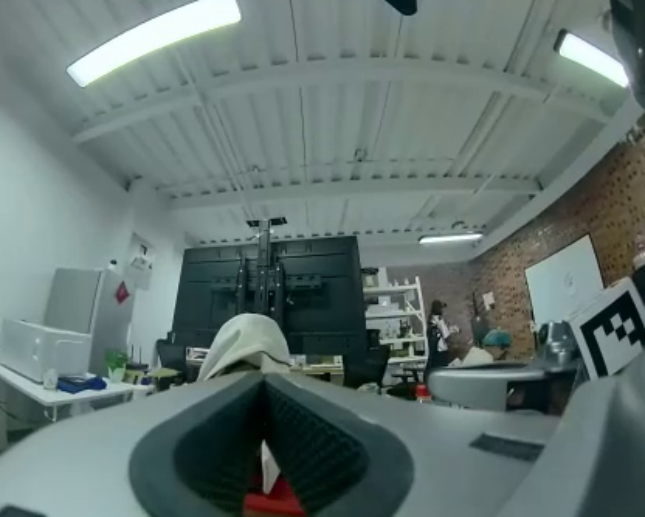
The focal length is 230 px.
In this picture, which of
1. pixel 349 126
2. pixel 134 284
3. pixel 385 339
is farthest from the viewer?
pixel 385 339

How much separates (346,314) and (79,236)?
2627 mm

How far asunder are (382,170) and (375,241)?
6.500 feet

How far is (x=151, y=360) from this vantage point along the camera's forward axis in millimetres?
2430

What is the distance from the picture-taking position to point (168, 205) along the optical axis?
304.3 centimetres

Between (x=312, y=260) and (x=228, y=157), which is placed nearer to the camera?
(x=312, y=260)

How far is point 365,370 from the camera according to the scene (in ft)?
7.31

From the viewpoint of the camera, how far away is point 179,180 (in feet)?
9.00

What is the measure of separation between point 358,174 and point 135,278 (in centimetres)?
326.0

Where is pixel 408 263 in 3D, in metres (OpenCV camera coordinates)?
(1.931, 0.104, 5.324)

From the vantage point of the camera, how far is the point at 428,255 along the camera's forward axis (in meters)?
5.42

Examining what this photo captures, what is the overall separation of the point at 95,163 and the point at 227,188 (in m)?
1.78

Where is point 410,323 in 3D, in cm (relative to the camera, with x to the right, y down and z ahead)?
(177.1, 128.0, 465.9)

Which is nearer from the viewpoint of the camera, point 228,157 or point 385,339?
point 228,157

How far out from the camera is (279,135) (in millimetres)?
2394

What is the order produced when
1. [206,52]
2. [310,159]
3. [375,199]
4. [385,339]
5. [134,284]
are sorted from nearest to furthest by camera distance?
[206,52] < [134,284] < [310,159] < [375,199] < [385,339]

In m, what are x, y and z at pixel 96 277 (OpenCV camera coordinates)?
(-1.793, 0.161, 1.335)

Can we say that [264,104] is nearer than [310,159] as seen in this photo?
Yes

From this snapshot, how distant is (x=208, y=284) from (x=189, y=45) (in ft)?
6.36

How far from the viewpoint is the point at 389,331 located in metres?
4.68

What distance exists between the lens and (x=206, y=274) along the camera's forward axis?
1551mm

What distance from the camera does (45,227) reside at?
1.16 metres

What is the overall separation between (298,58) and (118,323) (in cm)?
281.5
